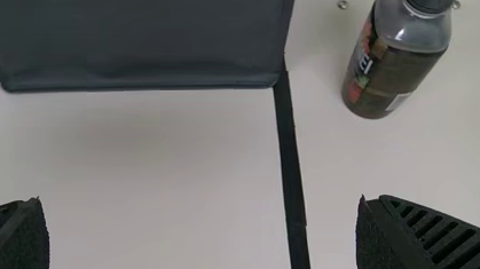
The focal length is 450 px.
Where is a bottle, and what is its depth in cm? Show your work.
Pixel: (406, 33)
Opposite edges: (365, 21), (440, 56)
Size in pixels = √((440 − 365)² + (56 − 21)²) = 83 px
True size ≈ 6.9 cm
Distance = focal length × true size ÷ size in pixels = 450 × 6.9 ÷ 83 = 37.4 cm
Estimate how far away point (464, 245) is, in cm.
8.8
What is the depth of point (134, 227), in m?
0.419
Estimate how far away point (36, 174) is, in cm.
43.6
